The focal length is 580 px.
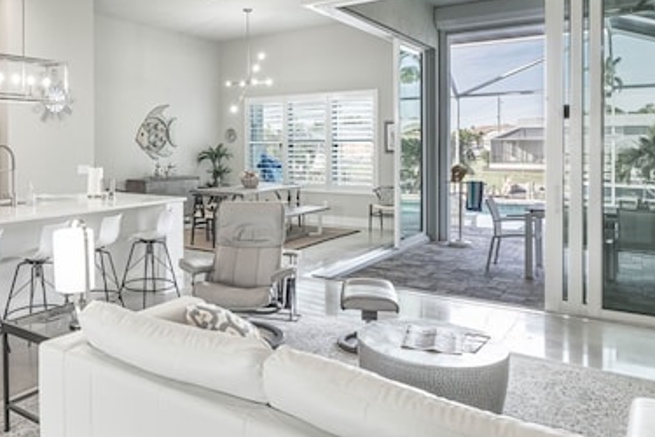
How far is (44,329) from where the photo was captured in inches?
103

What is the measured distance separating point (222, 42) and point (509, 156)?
20.4 ft

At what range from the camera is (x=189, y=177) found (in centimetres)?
1010

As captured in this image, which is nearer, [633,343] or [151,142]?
[633,343]

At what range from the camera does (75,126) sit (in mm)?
6781

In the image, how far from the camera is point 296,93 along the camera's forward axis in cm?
1063

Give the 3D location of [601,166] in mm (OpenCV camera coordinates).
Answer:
(2148, -425, 4882)

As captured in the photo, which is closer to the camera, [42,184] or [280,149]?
[42,184]

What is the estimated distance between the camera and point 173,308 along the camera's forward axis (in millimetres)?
2580

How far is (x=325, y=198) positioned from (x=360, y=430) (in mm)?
9194

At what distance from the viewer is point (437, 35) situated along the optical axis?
899 cm

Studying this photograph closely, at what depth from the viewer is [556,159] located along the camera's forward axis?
501 cm

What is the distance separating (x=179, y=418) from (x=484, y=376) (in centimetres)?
155

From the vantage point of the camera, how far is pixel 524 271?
22.4ft

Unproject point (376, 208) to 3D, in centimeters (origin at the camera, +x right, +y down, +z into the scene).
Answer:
(78, -18, 981)

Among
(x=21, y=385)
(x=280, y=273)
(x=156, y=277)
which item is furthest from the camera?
(x=156, y=277)

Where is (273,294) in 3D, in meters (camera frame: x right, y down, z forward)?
(-0.43, 0.58, 4.51)

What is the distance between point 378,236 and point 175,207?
14.1ft

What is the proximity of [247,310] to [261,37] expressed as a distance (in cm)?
796

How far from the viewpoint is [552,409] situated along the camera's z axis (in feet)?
11.0

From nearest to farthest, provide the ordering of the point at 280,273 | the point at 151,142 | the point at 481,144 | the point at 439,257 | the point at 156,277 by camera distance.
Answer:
the point at 280,273, the point at 156,277, the point at 439,257, the point at 151,142, the point at 481,144

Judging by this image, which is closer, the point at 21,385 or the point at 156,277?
the point at 21,385

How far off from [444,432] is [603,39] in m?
4.35
